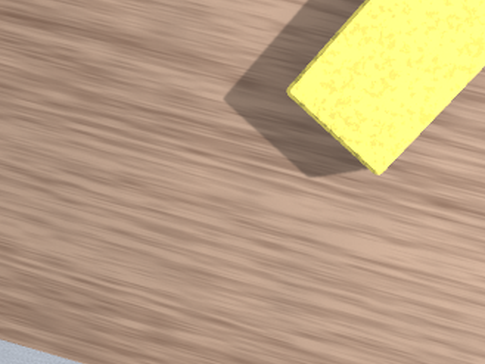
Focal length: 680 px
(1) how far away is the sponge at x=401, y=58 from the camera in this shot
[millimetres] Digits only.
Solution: 319
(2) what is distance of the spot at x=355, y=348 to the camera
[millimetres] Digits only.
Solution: 374
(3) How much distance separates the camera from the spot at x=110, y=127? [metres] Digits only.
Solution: 0.382
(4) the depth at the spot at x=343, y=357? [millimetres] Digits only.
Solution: 376
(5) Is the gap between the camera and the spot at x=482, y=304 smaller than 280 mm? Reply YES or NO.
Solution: NO.
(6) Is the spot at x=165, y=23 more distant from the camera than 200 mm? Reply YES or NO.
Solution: YES.
